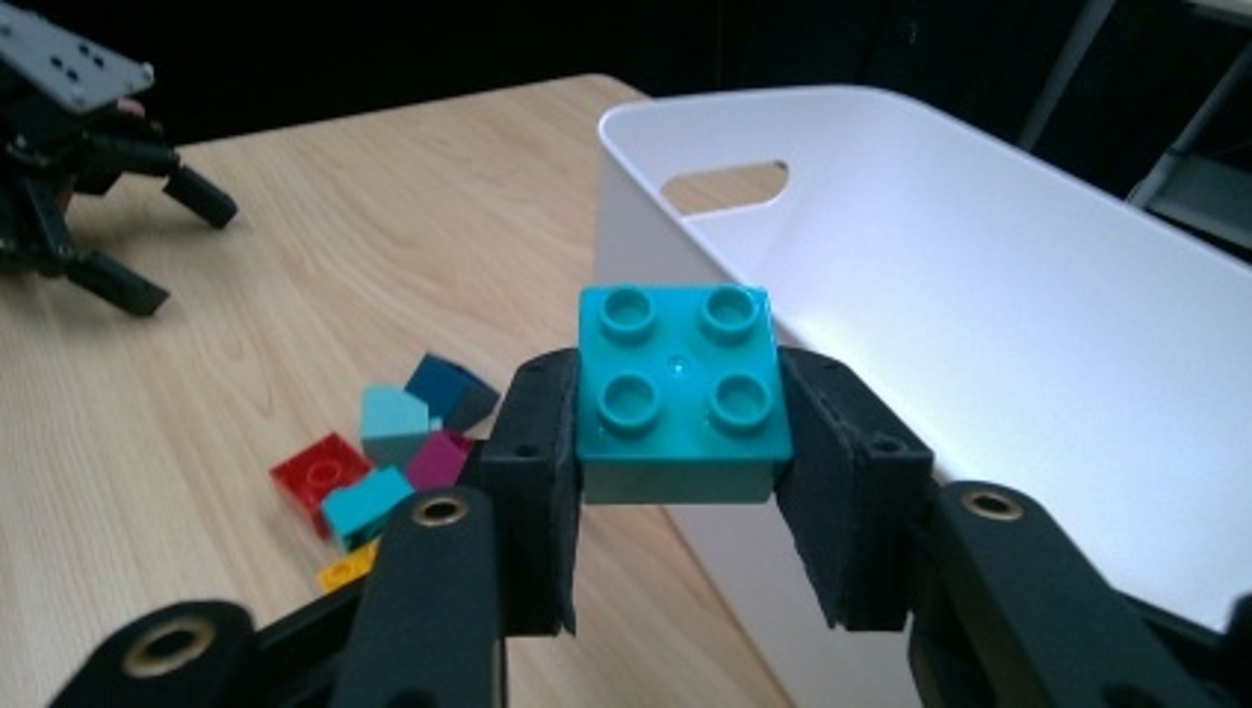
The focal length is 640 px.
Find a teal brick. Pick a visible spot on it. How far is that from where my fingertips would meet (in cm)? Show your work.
Where the fingertips would meet: at (675, 403), depth: about 11.2 cm
Teal brick: at (677, 387), depth: about 9.8 cm
Forward = object depth - fingertip depth = 9.8 - 11.2 = -1.4 cm
Right of the fingertips: about -0.1 cm
Down from the fingertips: about -0.3 cm
Straight-line distance = sqrt(forward^2 + right^2 + down^2) = sqrt((-1.4)^2 + (-0.1)^2 + (-0.3)^2) = 1.4 cm
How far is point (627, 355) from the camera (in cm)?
10.3
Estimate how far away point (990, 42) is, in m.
1.74
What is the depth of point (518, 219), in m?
0.47
